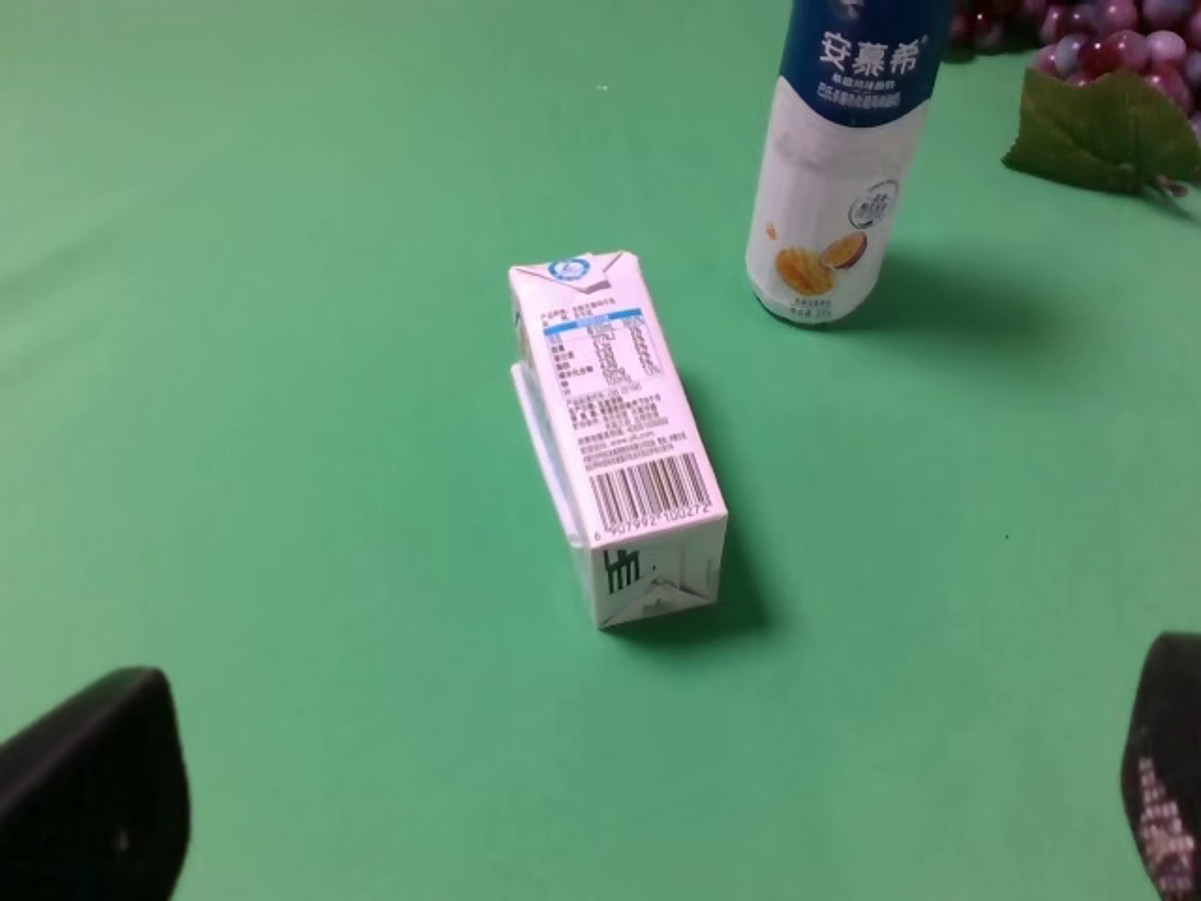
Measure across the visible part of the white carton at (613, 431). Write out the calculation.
Real size ≈ 11.0 cm
Opposite edges: (555, 263), (675, 609)
Size in the image = √((675 - 555)² + (609 - 263)²) = 366 px
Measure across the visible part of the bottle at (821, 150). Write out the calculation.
Real size ≈ 4.2 cm
Opposite edges: (768, 139), (908, 169)
Size in the image = √((908 - 768)² + (169 - 139)²) = 143 px
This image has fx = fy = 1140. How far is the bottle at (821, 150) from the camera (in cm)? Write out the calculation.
Depth = focal length × real size / size in the image = 1140 × 4.2 / 143 = 33.5 cm
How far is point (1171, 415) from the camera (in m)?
0.384
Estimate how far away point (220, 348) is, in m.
0.403
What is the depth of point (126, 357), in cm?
40.2
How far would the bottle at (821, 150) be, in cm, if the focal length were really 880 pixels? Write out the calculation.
Depth = focal length × real size / size in the image = 880 × 4.2 / 143 = 25.8 cm
